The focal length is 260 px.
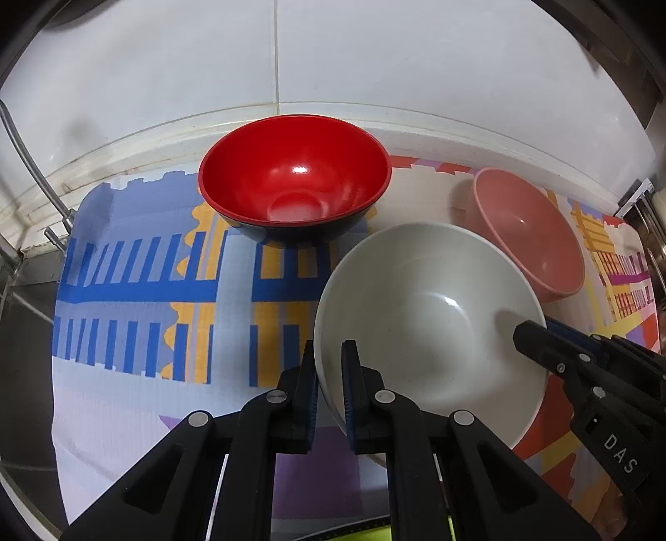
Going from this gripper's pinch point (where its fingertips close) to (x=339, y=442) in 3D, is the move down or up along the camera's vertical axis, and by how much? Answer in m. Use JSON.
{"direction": "down", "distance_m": 0.056}

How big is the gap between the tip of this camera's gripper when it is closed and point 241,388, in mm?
59

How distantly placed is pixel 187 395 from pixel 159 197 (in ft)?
0.590

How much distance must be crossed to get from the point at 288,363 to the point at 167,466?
0.102 m

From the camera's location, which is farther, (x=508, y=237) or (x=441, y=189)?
(x=441, y=189)

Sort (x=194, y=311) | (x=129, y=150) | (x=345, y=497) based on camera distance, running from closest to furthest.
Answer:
(x=345, y=497), (x=194, y=311), (x=129, y=150)

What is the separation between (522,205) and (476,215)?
0.095 m

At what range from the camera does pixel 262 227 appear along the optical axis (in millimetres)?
115

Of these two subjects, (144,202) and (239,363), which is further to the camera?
(144,202)

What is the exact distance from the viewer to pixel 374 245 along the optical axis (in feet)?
0.413

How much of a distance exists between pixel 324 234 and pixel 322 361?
0.067m

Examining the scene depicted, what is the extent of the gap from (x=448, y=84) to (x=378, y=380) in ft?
0.836

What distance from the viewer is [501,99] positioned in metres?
0.170

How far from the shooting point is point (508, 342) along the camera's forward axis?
125 millimetres

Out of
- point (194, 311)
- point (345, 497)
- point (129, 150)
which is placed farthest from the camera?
point (129, 150)

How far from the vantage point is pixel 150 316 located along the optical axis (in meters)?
0.149

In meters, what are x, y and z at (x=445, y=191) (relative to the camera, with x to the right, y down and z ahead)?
(0.110, -0.088, 0.216)

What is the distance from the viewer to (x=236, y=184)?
6.45 inches

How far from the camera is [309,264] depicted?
0.177 m

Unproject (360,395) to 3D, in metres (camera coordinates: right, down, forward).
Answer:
(0.010, 0.036, 0.077)

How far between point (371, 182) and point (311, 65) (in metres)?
0.124

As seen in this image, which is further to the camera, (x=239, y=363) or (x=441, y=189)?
(x=441, y=189)

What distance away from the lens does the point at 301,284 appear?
17.0 cm

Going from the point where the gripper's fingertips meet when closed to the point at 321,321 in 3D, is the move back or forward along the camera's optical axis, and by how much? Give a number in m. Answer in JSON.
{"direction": "back", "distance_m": 0.027}

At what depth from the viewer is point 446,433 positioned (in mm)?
62

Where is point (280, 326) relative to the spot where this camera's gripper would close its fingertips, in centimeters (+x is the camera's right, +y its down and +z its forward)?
(-3.0, -0.8, 2.5)

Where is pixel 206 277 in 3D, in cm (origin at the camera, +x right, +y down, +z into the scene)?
(-8.8, -0.4, 16.7)
